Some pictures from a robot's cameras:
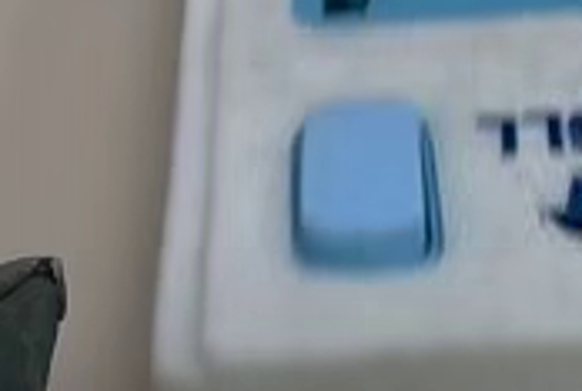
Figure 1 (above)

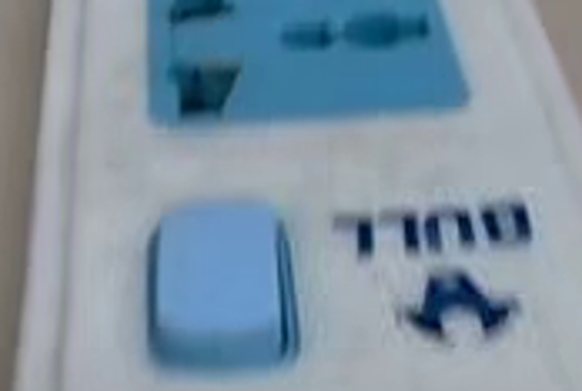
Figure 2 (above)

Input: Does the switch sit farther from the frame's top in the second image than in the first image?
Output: yes
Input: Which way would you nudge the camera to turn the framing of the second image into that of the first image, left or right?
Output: left
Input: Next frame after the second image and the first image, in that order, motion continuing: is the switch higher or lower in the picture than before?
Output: higher
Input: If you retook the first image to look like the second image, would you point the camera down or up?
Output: up
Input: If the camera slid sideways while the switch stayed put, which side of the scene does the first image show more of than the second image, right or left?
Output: left
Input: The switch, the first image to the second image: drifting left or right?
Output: left
